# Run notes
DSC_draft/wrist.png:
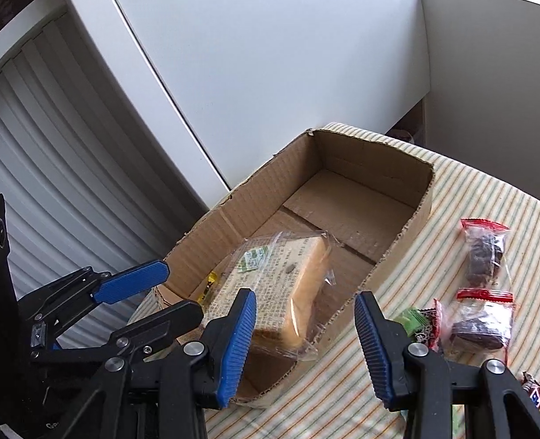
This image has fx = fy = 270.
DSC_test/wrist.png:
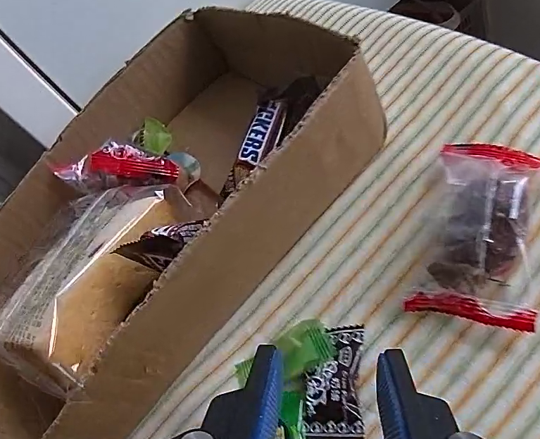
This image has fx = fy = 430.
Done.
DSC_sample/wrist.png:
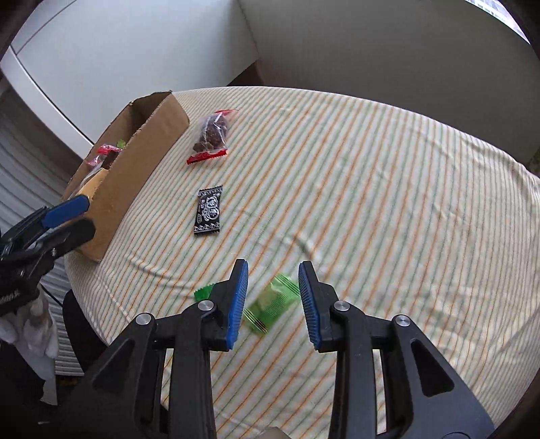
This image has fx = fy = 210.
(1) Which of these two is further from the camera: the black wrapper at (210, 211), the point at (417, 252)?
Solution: The black wrapper at (210, 211).
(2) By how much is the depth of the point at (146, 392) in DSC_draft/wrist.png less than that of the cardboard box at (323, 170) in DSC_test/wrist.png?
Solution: 126 millimetres.
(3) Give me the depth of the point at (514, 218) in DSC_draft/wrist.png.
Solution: 195 millimetres.
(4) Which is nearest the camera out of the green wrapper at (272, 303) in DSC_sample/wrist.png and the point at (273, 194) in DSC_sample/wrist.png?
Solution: The green wrapper at (272, 303) in DSC_sample/wrist.png.
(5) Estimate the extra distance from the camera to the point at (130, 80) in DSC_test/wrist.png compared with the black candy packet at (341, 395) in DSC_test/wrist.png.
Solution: 101 millimetres.
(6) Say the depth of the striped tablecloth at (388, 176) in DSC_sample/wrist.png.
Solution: 157 millimetres.
